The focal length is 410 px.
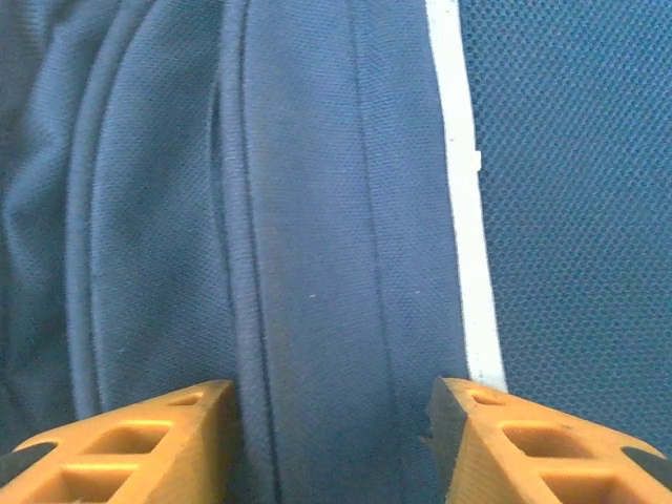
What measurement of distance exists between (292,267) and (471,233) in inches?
1.66

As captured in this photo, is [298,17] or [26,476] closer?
[26,476]

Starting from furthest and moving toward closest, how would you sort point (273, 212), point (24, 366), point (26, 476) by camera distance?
point (24, 366) → point (273, 212) → point (26, 476)

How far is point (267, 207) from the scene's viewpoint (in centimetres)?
8.1

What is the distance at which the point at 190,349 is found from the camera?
0.299 ft

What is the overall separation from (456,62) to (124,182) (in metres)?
0.079

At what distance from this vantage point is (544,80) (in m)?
0.093

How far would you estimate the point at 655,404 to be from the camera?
0.094 m

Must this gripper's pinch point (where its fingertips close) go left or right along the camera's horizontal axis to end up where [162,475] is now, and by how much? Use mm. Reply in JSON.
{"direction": "left", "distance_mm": 25}

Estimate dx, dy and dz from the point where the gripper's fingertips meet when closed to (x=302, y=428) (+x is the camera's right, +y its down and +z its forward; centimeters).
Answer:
(-0.7, 0.2, -1.1)

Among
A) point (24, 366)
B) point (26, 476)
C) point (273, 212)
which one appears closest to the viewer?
point (26, 476)

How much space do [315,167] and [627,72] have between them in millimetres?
77

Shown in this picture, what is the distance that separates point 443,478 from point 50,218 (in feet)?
0.352

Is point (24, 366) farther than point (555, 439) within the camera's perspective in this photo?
Yes

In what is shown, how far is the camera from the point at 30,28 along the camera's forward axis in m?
0.098

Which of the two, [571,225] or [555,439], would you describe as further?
[571,225]

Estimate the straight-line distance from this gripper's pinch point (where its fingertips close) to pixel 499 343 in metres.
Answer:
0.039

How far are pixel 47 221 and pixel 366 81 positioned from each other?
0.269 ft

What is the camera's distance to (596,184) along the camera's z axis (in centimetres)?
9.5

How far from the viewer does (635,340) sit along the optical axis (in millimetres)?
95

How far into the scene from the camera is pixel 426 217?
93mm

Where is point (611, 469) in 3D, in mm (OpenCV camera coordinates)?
(40, 31, 58)

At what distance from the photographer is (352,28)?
91 millimetres

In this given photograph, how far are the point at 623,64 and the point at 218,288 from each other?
0.106 m

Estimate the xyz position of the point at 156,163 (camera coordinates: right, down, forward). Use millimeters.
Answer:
(-40, -19, 93)

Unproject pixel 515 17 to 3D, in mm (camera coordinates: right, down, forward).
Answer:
(41, -53, 93)
